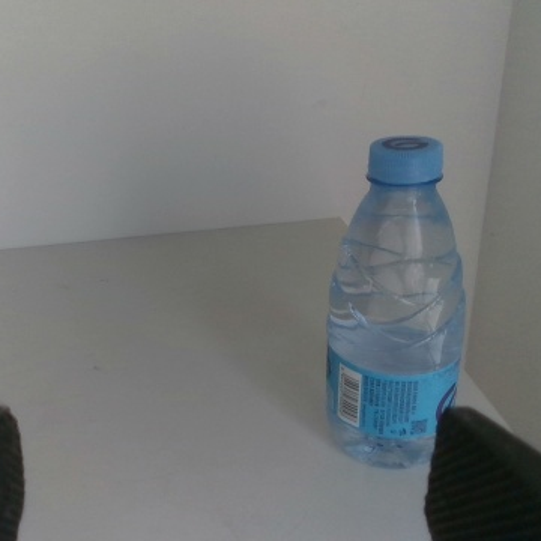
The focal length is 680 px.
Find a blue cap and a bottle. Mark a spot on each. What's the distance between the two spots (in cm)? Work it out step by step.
Blue cap: pixel (404, 155), depth ≈ 29.9 cm
Bottle: pixel (397, 298), depth ≈ 31.5 cm
Difference in the image plane ≈ 6.3 cm
Depth difference = 31.5 − 29.9 = 1.6 cm
Distance = √(difference in the image plane² + depth difference²) = √(6.3² + 1.6²) = 6.5 cm
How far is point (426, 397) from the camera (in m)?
0.327
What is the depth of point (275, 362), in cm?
44.3
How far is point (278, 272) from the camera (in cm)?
56.5
